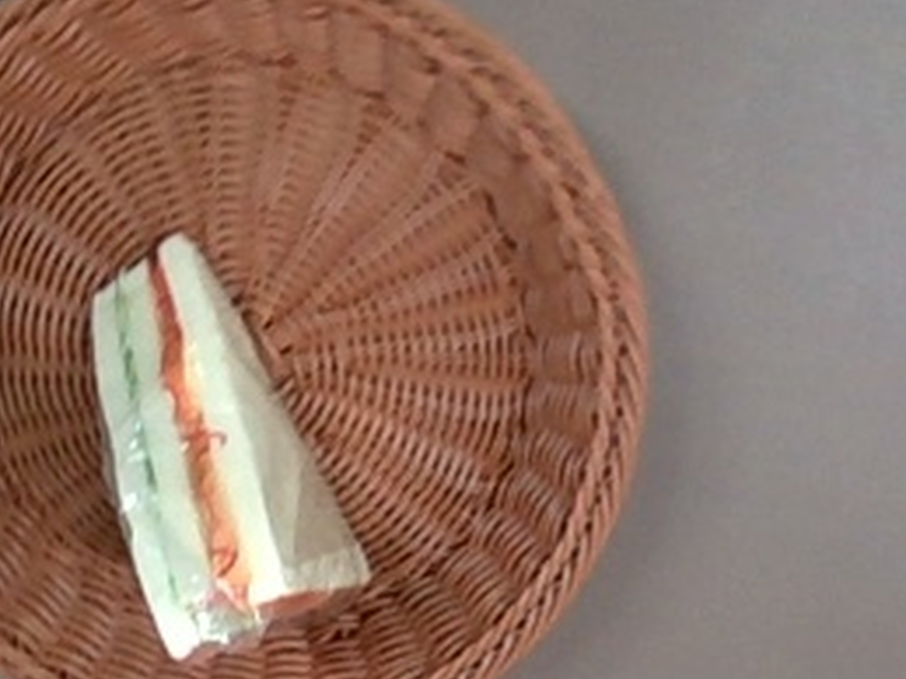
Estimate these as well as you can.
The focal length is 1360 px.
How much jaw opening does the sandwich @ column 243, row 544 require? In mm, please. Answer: 64 millimeters
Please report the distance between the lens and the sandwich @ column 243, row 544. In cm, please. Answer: 43.1 centimeters
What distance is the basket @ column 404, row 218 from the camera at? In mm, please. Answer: 491 millimeters
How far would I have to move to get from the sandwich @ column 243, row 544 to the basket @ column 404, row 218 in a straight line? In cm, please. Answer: 14.1 centimeters
